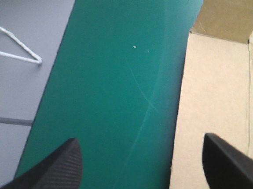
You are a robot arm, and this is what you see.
what's the side-to-side gap from the fingers to the box seen at column 215, row 87
(in centimetres) No need to be exact. Answer: Around 12 centimeters right.
